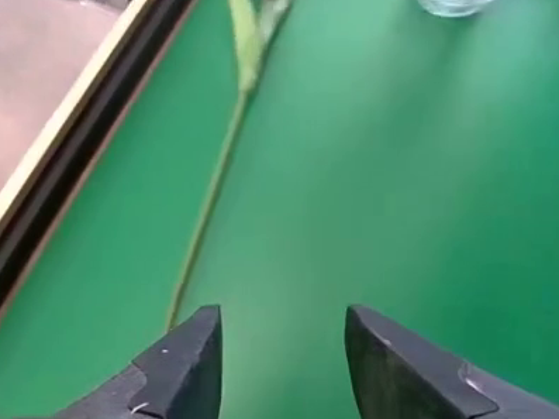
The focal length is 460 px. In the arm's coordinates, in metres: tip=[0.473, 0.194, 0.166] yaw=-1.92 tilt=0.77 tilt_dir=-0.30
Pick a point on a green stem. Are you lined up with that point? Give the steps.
Green stem: at (206, 215)
Spot straight below the gripper: (274, 398)
Offset right in the picture ≈ -0.040 m
Offset up in the picture ≈ 0.111 m
Picture right, in the arm's axes = (cos(yaw), sin(yaw)) = (cos(-1.92), sin(-1.92)) = (-0.342, -0.940)
Picture up, in the arm's axes = (-sin(yaw), cos(yaw)) = (0.940, -0.342)
Move = offset right × picture right + offset up × picture up = -0.040 × (-0.342, -0.940) + 0.111 × (0.940, -0.342) = (0.118, 0.000) m
New position = tip + move = (0.473, 0.194) + (0.118, 0.000) = (0.591, 0.194) m
Length of the move = √(0.118² + 0.000²) = 0.118 m
Lined up (within 0.02 m)? 0.118 ≥ 0.02, so no
